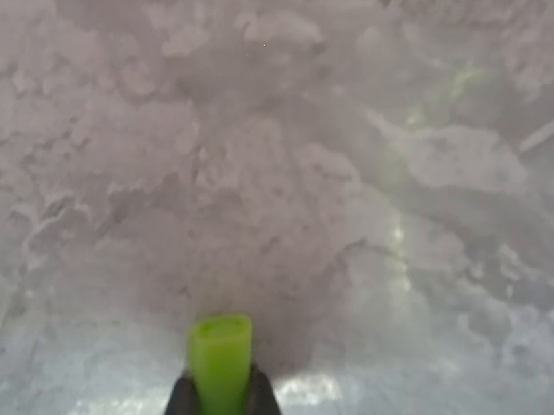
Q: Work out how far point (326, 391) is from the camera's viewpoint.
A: It's 4.2 inches away.
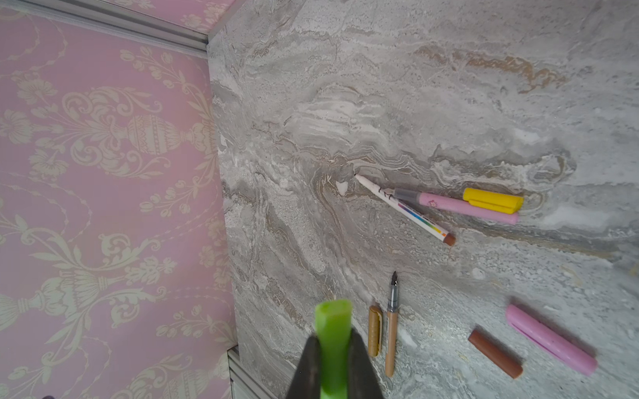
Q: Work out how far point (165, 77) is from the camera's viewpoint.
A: It's 24.0 inches away.
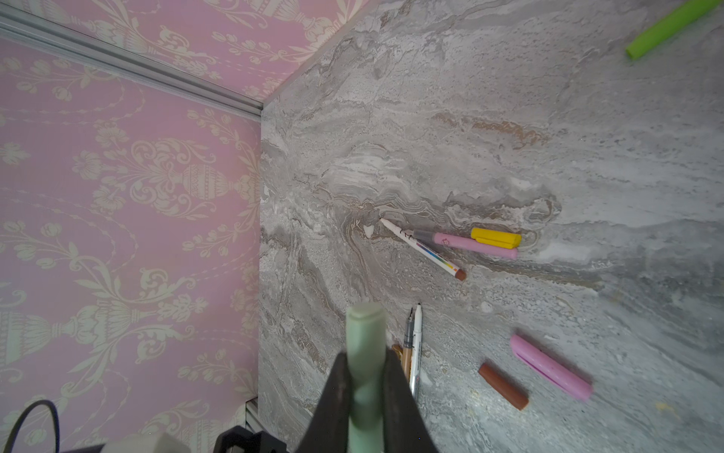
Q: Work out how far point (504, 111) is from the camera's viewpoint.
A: It's 9.8 inches away.
